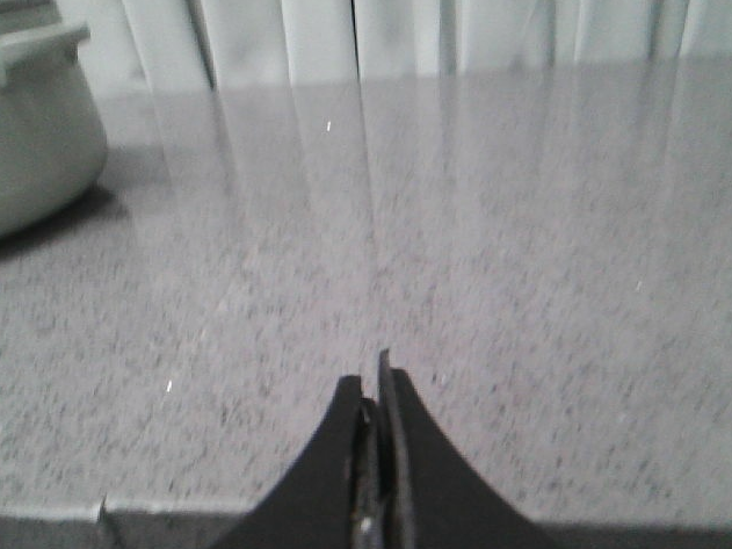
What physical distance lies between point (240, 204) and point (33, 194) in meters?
0.131

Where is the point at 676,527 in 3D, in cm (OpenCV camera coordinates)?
(9.1, 7.4, 17.1)

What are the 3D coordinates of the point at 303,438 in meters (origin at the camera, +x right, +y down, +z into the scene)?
(-0.023, 0.060, 0.213)

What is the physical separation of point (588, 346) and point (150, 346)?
7.79 inches

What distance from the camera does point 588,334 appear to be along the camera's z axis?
25.0 cm

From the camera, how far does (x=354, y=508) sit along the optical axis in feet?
0.233

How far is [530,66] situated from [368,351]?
581mm

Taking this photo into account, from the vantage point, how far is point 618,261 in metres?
0.299

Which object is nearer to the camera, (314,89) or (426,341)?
(426,341)

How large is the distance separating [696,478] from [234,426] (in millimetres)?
160

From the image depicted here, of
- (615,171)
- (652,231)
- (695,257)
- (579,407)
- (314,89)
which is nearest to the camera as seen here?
(579,407)

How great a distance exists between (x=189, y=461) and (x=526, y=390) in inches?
5.07

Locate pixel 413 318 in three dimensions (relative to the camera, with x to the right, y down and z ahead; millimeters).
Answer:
(23, 21, 271)

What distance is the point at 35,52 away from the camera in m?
0.333

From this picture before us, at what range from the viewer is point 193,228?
15.15 inches

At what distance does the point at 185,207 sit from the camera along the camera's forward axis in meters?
0.417

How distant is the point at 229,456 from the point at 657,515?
0.462 ft

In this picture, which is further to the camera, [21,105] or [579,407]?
[21,105]

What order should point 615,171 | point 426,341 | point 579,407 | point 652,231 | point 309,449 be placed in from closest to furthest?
1. point 309,449
2. point 579,407
3. point 426,341
4. point 652,231
5. point 615,171

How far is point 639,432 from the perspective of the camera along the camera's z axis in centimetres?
20.2

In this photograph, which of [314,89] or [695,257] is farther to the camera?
[314,89]

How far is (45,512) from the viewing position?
0.196 m

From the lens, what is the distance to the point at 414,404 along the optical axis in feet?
0.323
